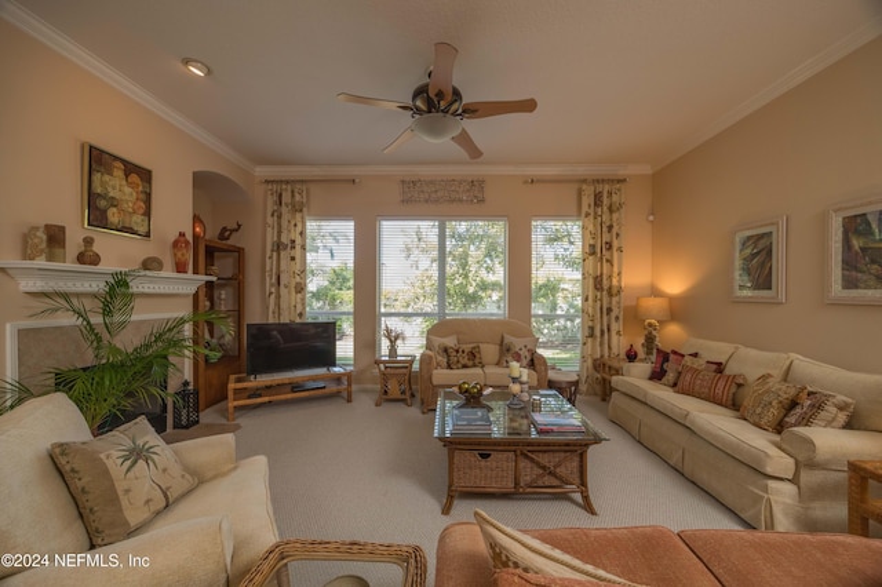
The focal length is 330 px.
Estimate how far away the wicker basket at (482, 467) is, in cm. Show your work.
Opposite edges: (450, 469), (514, 471)
True size ~ 41.9 cm
Size in pixels = sqrt((514 - 450)**2 + (471 - 469)**2) = 64 px
Distance = focal length * true size / size in pixels = 330 * 41.9 / 64 = 216.0 cm
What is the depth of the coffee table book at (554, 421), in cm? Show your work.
Opposite edges: (531, 423), (582, 423)
True size ~ 34.9 cm
Size in pixels = 582 - 531 = 51 px
Distance = focal length * true size / size in pixels = 330 * 34.9 / 51 = 225.8 cm
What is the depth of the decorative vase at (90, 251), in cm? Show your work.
Opposite edges: (88, 235), (88, 265)
True size ~ 22.0 cm
Size in pixels = 265 - 235 = 30 px
Distance = focal length * true size / size in pixels = 330 * 22.0 / 30 = 242.0 cm
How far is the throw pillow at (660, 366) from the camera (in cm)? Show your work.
Opposite edges: (663, 349), (655, 380)
True size ~ 33.1 cm
Size in pixels = sqrt((663 - 655)**2 + (380 - 349)**2) = 32 px
Distance = focal length * true size / size in pixels = 330 * 33.1 / 32 = 341.3 cm
